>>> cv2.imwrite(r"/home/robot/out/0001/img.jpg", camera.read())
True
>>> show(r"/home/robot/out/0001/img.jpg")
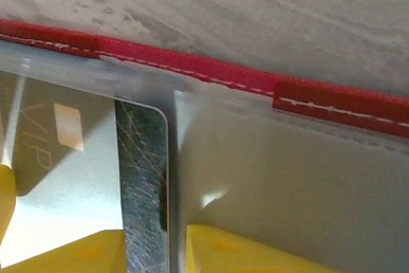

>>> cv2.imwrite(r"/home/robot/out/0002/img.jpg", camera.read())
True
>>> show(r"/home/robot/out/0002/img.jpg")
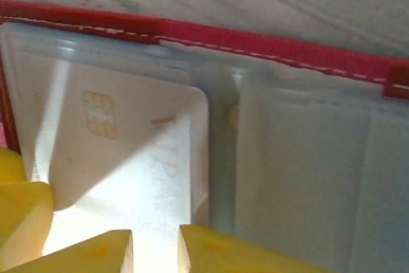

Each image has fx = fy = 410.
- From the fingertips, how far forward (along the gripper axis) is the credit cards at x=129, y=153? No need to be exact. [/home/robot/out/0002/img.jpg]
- approx. 10 millimetres
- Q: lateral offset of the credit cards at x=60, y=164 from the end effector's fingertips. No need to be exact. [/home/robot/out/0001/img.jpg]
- left by 24 millimetres
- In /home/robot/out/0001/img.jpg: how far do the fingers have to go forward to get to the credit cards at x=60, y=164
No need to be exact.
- approx. 19 millimetres
